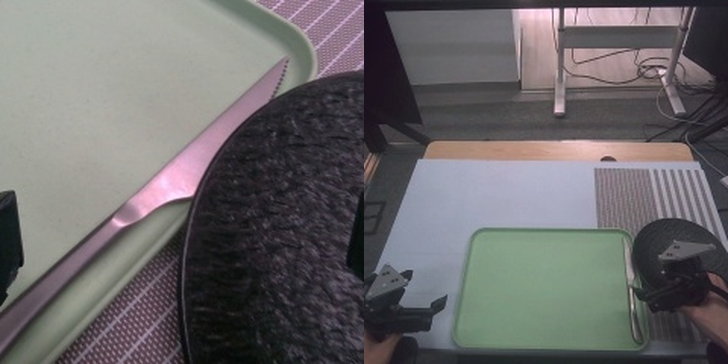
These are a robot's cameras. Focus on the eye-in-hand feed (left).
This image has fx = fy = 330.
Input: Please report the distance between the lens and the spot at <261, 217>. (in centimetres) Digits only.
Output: 14.0
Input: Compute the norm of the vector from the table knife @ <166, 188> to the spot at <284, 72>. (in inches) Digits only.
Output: 3.8
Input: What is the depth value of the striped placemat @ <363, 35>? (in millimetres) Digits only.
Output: 209
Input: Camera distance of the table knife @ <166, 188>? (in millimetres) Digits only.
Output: 154
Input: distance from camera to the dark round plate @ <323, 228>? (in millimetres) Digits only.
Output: 144
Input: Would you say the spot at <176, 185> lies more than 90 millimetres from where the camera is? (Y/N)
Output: Y
